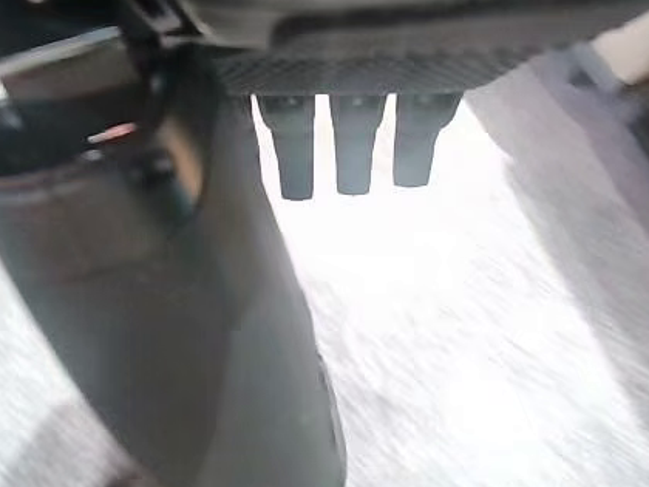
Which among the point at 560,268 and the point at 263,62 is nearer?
the point at 263,62

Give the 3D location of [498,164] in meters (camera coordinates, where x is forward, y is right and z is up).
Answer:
(0.540, 0.204, 0.092)

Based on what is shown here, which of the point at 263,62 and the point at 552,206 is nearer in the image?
the point at 263,62

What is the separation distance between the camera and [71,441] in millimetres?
403

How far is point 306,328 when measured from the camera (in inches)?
3.26

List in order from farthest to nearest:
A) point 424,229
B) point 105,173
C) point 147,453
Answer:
point 424,229 > point 147,453 > point 105,173

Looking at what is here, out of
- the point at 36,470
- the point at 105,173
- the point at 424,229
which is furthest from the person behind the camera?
the point at 424,229

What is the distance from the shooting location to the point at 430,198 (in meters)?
0.52

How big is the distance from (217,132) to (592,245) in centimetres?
53.6

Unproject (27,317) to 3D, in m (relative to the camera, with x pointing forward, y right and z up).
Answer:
(0.440, -0.281, -0.070)

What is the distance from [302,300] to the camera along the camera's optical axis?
81 millimetres

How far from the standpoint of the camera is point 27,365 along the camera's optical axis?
423 mm

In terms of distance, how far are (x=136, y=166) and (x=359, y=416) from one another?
16.06 inches

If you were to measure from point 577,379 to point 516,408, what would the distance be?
0.219 ft

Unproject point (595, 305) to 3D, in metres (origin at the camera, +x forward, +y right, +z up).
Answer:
(0.474, 0.273, -0.062)

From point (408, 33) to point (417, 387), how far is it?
41.5 cm

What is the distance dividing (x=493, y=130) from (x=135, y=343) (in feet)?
1.86

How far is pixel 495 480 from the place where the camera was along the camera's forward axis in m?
0.41

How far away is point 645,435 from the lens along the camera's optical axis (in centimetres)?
42.6

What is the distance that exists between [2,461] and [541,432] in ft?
1.53

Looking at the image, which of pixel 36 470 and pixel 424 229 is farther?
pixel 424 229

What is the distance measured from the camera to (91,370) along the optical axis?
66 mm

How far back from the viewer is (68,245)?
0.05 meters
